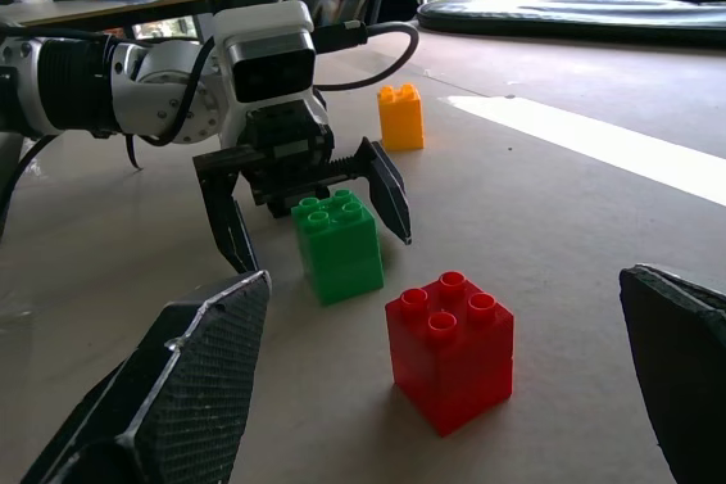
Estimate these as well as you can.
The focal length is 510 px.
Input: From the image, estimate how long the yellow cube located at (400, 105) really is. [inches] Reply in plain English.
Output: Best guess, 1.8 in.
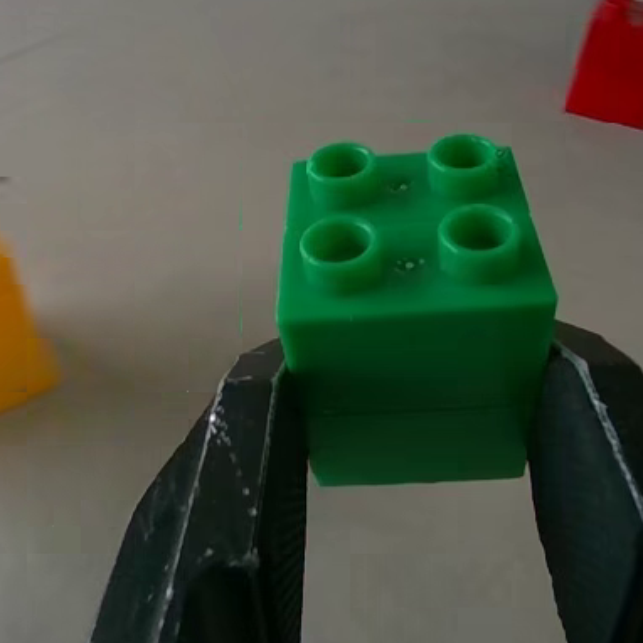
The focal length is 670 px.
Input: From the image, estimate how long the green cube located at (414, 310) really is. [inches] Reply in plain English.
Output: Best guess, 1.8 in.
